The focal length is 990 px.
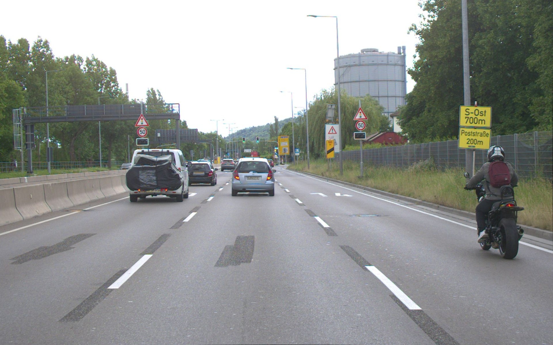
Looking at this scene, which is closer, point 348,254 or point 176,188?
point 348,254

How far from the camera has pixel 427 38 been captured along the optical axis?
6687 cm

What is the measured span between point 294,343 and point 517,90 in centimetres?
5217

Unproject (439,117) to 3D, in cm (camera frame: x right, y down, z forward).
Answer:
(1112, -345, 6643)

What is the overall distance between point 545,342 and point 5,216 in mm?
15662

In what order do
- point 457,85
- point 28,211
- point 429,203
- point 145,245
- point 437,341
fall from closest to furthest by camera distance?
point 437,341
point 145,245
point 28,211
point 429,203
point 457,85

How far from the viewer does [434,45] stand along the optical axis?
65.0 meters

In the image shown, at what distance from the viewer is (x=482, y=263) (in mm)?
14336

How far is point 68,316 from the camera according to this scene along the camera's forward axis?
954 centimetres

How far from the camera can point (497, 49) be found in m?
57.0

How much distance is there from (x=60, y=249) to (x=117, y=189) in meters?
23.8

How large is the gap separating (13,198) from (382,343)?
52.9 feet

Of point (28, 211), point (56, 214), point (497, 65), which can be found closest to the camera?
point (28, 211)

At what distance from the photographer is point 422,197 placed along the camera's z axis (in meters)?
34.6

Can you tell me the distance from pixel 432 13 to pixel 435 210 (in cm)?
3927

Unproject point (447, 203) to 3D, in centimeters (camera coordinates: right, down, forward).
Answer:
(520, 104, 2964)

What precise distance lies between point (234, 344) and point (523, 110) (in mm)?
52778

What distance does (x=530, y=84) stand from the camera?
5797 cm

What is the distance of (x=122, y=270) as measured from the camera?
43.7 ft

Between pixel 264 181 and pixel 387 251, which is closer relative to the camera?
pixel 387 251

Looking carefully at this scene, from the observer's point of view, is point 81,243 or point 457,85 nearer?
point 81,243

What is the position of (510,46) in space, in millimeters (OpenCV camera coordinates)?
(13805, -7156, 57788)

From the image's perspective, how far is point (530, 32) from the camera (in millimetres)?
57021
